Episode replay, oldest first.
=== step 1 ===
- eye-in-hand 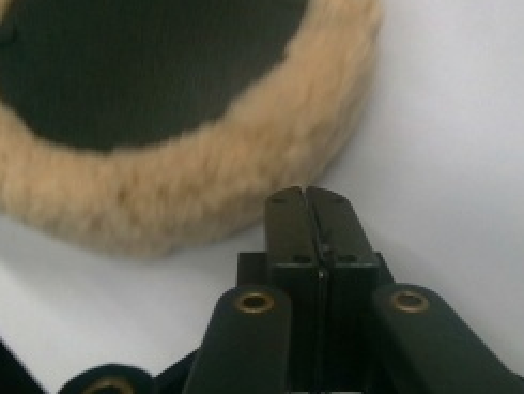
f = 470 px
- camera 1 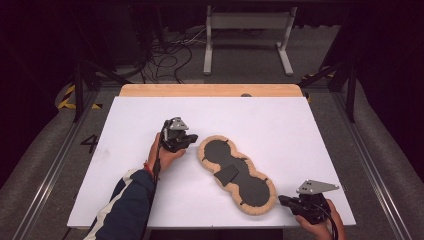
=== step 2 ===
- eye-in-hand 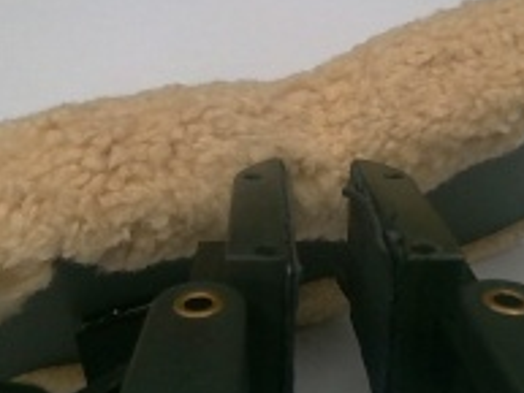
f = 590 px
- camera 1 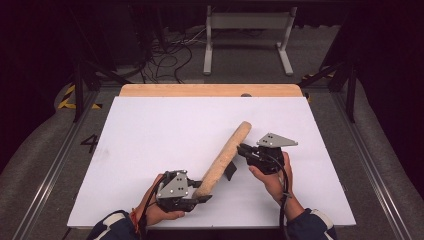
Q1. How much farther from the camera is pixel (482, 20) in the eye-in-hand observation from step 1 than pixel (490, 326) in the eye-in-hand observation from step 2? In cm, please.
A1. 8.2

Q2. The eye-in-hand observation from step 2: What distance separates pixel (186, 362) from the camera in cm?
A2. 6.2

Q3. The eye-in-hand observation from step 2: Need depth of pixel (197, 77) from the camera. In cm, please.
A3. 30.8

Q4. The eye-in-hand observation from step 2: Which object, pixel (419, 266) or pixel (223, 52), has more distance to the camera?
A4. pixel (223, 52)

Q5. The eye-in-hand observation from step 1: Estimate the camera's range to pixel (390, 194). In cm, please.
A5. 12.7

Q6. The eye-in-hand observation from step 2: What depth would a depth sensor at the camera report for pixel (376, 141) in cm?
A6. 11.4

